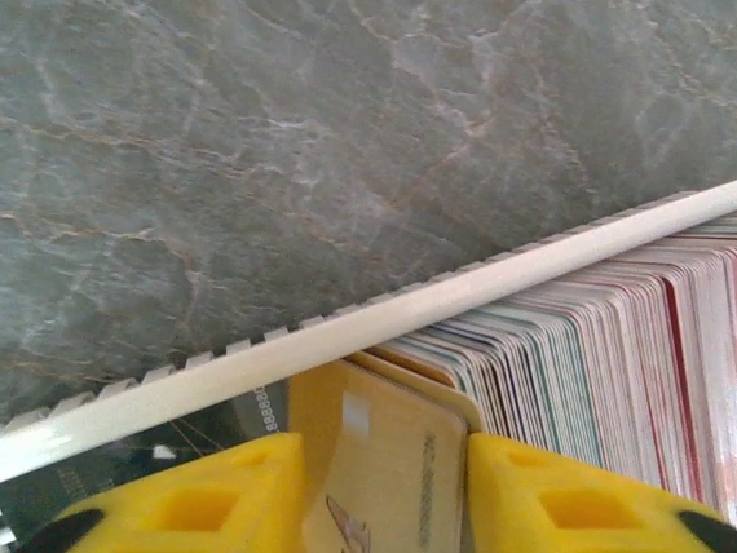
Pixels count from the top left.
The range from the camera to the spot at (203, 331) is 13.2 cm.
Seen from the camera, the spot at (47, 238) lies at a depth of 11.8 cm.
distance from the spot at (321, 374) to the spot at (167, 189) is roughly 5.8 cm
